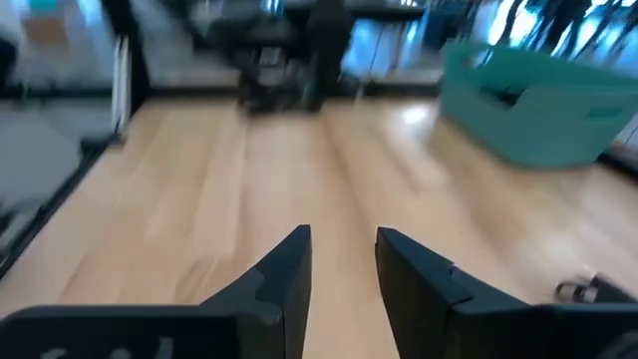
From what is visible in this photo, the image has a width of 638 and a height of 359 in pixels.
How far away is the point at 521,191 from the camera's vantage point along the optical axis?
15.92 inches

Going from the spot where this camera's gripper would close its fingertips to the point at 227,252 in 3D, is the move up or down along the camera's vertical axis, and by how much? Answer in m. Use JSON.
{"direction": "down", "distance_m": 0.048}

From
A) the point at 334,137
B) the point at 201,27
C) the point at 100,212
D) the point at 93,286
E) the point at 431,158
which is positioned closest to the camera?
the point at 93,286

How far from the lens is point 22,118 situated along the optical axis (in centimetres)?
51.8

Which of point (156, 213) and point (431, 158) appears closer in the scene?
point (156, 213)

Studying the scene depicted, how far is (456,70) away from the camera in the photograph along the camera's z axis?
0.595 metres

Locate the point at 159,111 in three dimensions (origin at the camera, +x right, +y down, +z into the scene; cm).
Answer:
(-27.3, -12.3, 56.1)

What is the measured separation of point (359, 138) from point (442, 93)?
18.7 cm

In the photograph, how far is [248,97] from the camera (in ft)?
1.990

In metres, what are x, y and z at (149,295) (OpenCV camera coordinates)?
(-0.136, 0.092, 0.262)

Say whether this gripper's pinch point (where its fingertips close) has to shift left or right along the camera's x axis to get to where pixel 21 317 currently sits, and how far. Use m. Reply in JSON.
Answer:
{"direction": "left", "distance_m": 0.043}

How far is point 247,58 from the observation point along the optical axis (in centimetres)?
60.0

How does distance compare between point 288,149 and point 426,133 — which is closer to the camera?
point 288,149

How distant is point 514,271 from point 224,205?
29.7 centimetres

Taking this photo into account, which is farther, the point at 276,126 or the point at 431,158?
the point at 276,126

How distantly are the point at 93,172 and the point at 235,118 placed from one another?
0.226m

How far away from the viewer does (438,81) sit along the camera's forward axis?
2.279 feet

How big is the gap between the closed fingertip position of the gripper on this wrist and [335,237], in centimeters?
22.0

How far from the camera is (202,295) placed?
264 mm

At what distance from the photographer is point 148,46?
0.568m

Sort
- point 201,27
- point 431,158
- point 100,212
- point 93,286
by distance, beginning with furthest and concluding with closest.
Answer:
point 201,27 > point 431,158 > point 100,212 > point 93,286

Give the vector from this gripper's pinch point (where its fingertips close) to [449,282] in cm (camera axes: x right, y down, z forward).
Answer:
(1.7, 0.3, -4.1)

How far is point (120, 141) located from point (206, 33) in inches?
9.33

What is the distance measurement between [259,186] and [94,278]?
0.607 ft

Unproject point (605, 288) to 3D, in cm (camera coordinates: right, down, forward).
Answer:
(23.7, 8.8, 26.4)

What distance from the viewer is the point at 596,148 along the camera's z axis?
43.9 cm

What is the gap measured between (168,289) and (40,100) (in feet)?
1.751
